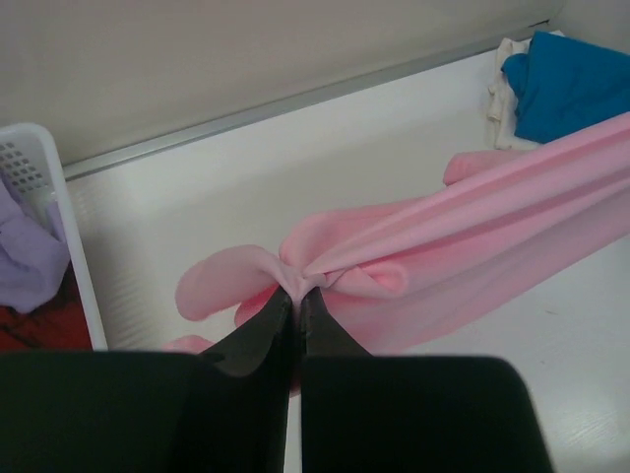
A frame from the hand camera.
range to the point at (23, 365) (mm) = 33
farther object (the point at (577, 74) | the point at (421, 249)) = point at (577, 74)
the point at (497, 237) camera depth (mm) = 165
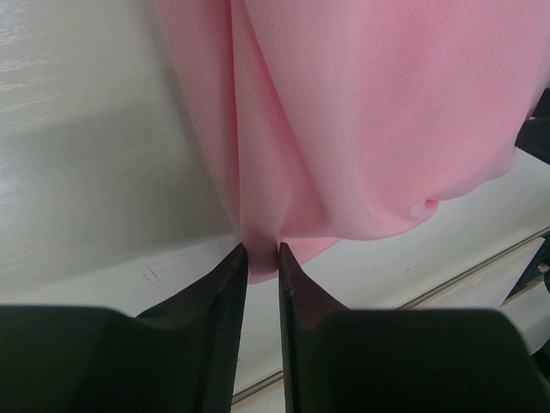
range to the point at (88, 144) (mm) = 108
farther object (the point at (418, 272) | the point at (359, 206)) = point at (418, 272)
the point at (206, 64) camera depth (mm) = 107
